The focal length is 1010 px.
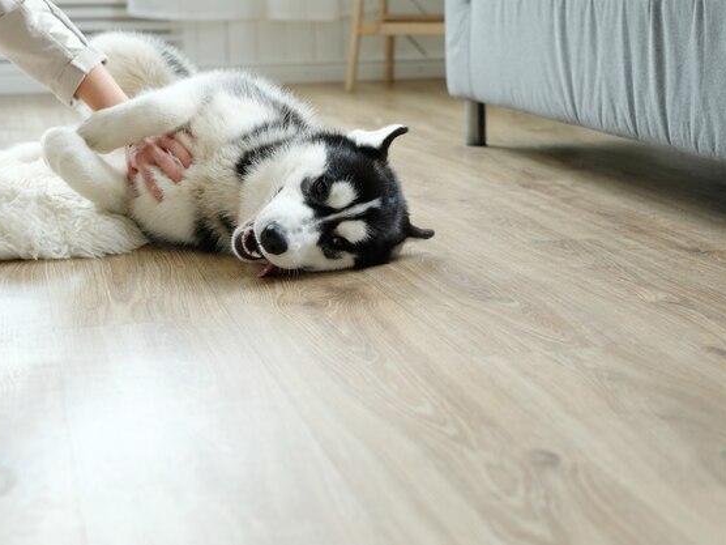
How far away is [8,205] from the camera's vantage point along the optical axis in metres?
2.03

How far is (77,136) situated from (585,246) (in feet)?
3.48

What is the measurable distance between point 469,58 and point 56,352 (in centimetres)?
224

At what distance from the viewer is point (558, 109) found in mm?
2856

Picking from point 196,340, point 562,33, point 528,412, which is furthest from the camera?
point 562,33

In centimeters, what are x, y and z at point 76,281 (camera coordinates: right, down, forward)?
(-52, 2, 182)

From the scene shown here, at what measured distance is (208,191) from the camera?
1.99m

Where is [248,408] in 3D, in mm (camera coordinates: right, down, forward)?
(-141, 167, 1238)

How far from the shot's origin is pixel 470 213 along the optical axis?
2399 millimetres

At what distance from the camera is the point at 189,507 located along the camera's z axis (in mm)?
992

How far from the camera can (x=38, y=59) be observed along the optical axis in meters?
2.16

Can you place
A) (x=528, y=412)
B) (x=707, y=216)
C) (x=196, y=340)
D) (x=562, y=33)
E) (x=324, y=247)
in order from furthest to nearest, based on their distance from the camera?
(x=562, y=33) → (x=707, y=216) → (x=324, y=247) → (x=196, y=340) → (x=528, y=412)

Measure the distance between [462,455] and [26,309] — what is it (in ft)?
2.81

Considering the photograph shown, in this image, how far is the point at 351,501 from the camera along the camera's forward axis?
39.8 inches

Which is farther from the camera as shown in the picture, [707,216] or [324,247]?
[707,216]

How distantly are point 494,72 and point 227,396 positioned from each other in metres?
2.16

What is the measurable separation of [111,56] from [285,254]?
102cm

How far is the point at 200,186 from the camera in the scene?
6.57ft

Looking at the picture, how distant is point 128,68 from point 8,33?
431 mm

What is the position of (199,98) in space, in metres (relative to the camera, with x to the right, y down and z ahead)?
(-0.34, -0.36, 2.10)

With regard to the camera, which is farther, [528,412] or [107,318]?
[107,318]

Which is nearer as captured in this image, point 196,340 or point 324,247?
point 196,340

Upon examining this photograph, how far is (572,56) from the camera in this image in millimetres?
2719
